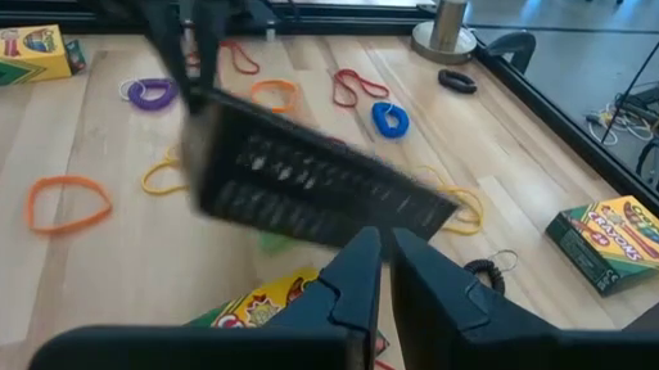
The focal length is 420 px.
Point 280,154 vs point 550,85, which is nearer the lens?
Answer: point 280,154
In this picture, how far from the camera is point 615,271? (in m)
Answer: 0.311
How much distance separates the camera from point 532,109? (in m)
Answer: 0.531
